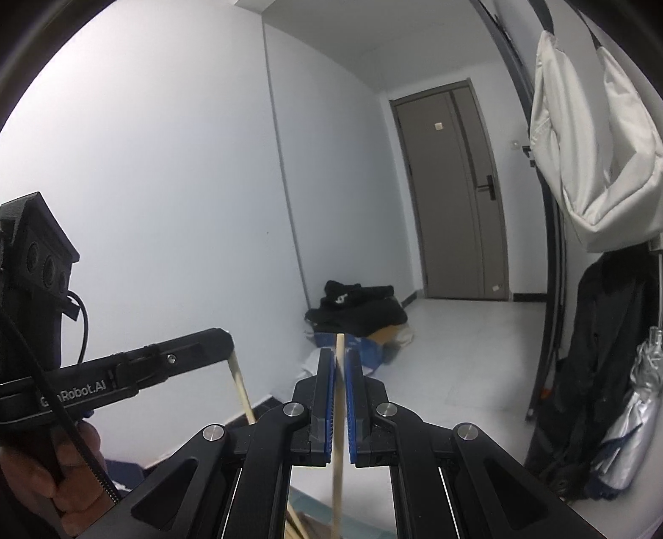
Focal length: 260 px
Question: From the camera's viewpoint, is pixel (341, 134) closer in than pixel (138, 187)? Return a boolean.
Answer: false

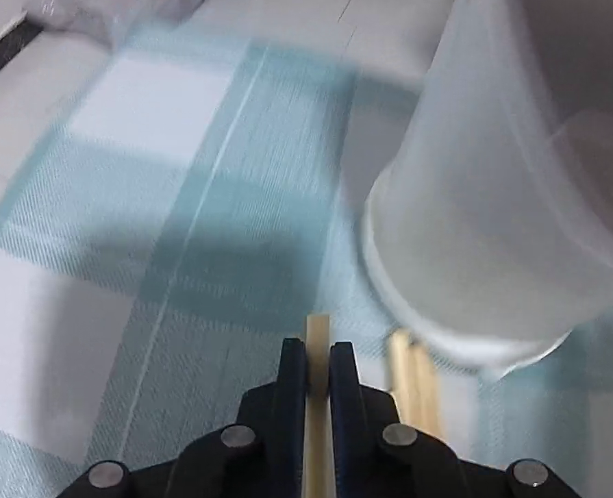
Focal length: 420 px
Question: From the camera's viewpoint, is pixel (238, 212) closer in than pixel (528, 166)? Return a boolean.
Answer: false

